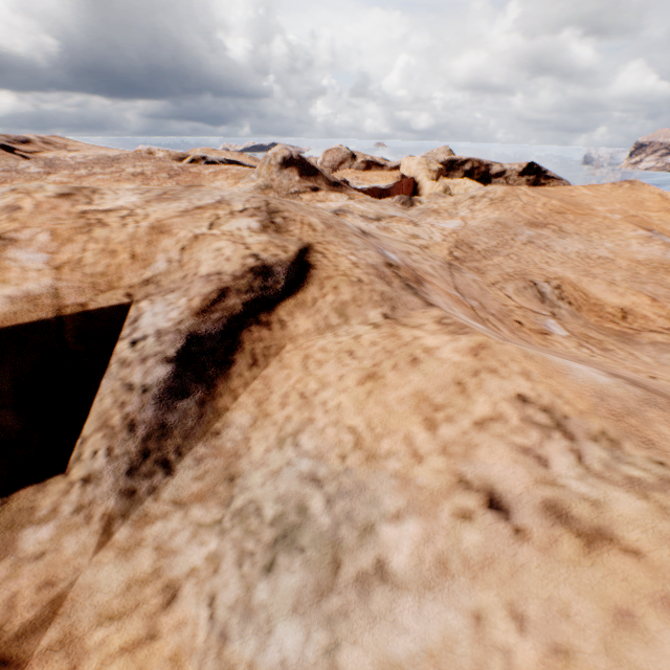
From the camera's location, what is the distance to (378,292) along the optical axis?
15.8 feet

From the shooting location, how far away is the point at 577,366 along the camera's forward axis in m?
3.13

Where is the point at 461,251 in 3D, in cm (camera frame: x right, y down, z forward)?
(349, -230, 927)

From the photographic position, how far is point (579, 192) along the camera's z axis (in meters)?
13.3

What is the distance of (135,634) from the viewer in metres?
2.59

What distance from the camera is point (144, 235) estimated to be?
5332 mm

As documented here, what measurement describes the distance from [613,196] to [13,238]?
1755 centimetres

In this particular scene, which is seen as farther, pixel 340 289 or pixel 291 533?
pixel 340 289

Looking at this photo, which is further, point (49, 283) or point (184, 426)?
point (49, 283)

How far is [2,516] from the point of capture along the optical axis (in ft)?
10.0

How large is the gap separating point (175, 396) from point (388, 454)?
238 cm

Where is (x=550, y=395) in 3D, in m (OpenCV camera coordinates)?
(1.84, 0.52, 2.87)

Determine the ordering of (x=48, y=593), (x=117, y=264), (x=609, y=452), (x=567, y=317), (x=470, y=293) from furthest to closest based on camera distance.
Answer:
(x=567, y=317)
(x=470, y=293)
(x=117, y=264)
(x=48, y=593)
(x=609, y=452)

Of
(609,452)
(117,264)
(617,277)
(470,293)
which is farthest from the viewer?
(617,277)

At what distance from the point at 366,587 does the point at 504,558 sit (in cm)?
94

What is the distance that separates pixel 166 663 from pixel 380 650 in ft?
5.41

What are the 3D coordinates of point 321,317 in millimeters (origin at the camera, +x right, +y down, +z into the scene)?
(-178, -235, 4559)

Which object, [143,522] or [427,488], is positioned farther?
[143,522]

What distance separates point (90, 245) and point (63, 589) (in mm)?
4312

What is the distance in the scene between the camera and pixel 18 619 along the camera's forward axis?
2570mm

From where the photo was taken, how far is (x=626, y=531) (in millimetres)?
1927

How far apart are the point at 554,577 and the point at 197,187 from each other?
894 cm

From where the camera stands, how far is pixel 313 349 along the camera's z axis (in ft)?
13.5
